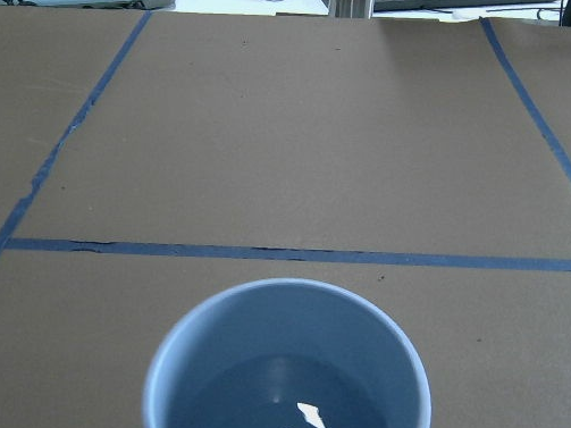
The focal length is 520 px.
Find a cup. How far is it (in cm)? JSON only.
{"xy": [287, 388], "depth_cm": 19.9}
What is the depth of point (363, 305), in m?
0.165
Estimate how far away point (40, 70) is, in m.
0.513
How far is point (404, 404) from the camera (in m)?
0.158
